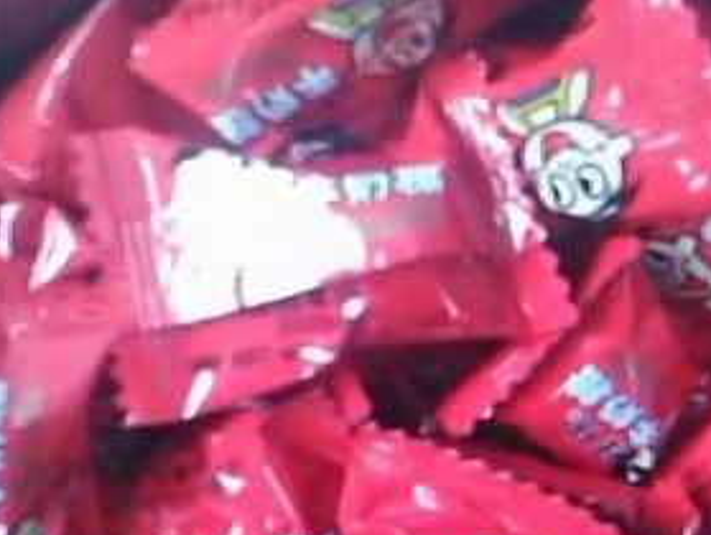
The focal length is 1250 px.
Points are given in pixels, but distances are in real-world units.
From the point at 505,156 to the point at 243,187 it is three centimetres.
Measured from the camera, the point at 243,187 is twelve centimetres away.
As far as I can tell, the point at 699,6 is twelve centimetres from the camera.
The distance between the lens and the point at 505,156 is twelve centimetres.
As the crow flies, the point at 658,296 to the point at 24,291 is seven centimetres.
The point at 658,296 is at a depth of thirteen centimetres.
